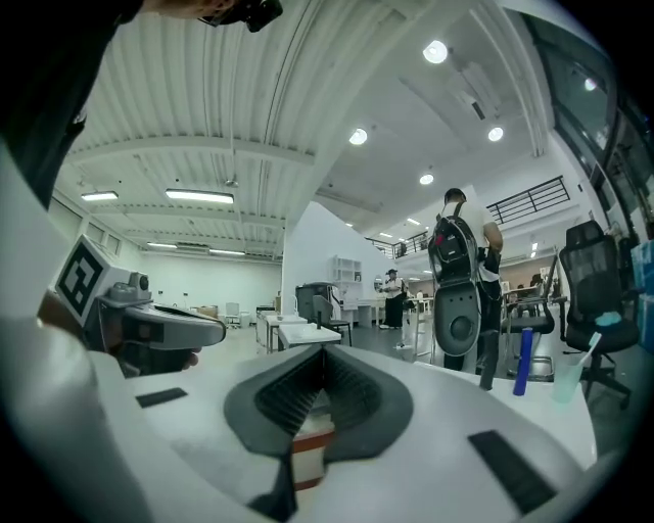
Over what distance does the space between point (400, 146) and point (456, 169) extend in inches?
94.77

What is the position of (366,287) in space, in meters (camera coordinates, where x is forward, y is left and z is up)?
(4.274, -1.122, -0.563)

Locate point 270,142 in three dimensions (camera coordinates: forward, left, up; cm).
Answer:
(146.4, 66.6, 148.0)

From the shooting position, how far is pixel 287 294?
108.86 inches

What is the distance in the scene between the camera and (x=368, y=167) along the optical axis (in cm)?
491.0

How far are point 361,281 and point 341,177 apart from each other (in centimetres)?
412.3

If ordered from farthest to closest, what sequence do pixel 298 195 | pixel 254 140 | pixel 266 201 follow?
1. pixel 266 201
2. pixel 298 195
3. pixel 254 140

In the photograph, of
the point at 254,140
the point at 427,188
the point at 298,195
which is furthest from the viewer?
the point at 427,188

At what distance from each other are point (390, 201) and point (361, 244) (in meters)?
3.859

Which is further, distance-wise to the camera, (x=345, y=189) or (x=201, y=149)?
(x=345, y=189)

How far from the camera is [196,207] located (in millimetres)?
2541

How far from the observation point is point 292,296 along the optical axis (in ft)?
9.223

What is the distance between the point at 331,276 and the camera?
382.0 cm

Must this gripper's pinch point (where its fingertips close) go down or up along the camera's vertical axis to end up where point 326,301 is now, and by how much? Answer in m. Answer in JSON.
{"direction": "down", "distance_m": 0.397}

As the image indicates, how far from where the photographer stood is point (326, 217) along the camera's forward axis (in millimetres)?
4180

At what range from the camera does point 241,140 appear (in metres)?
1.346

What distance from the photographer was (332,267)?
387.1 centimetres

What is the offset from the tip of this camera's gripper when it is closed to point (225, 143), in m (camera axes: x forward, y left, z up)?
(1.176, 1.148, 1.472)

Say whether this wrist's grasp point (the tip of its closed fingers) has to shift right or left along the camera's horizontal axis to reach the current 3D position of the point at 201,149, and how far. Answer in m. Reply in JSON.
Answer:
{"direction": "left", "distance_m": 1.429}

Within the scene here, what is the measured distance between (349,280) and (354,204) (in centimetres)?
468.2

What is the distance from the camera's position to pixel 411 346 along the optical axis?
1.971 meters

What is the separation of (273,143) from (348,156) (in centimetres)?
403.9

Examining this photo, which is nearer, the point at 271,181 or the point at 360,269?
the point at 271,181

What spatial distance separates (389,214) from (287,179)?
6.408m

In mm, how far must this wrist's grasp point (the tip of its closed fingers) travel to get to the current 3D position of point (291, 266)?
2884

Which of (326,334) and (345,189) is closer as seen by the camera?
(326,334)

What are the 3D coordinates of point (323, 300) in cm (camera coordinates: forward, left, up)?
(200.4, 4.4, -43.7)
